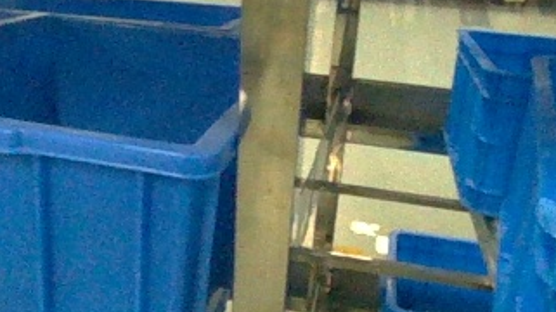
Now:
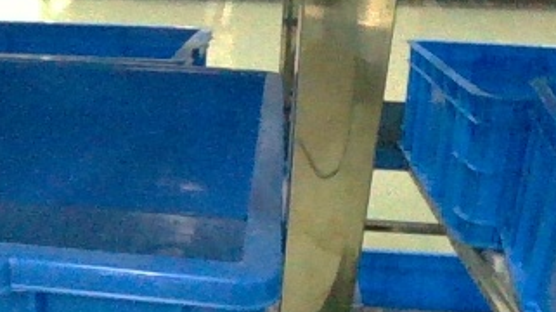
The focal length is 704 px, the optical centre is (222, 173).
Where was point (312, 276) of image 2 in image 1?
[259, 173]
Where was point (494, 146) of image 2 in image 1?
[502, 119]
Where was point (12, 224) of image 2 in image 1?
hidden
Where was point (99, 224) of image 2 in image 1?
hidden
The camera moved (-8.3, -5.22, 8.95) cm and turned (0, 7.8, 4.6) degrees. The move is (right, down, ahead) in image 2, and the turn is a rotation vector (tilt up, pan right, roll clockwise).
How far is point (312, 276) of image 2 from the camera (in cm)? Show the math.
Same point in image 1: (259, 173)
Lens distortion: small
Without the rotation = (259, 173) rotated by (0, -7.8, -4.6) degrees = (163, 174)
Disparity in x = 163 - 312 = -149 px
Pixels from centre = 163 - 222 = -59 px
Depth = (focal length * move right - pixels from centre * move ahead) / disparity = (704 * (-8.3) - (-59) * 8.95) / (-149) = (-5843.2 - (-528.05)) / (-149) = -5315.15 / (-149) = 35.7 cm
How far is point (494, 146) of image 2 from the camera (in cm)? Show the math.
Same point in image 1: (502, 119)
Lens distortion: small
Without the rotation = (502, 119) rotated by (0, -7.8, -4.6) degrees = (391, 104)
Disparity in x = 391 - 494 = -103 px
Pixels from centre = 391 - 222 = 169 px
Depth = (focal length * move right - pixels from centre * move ahead) / disparity = (704 * (-8.3) - 169 * 8.95) / (-103) = (-5843.2 - 1512.55) / (-103) = -7355.75 / (-103) = 71.4 cm
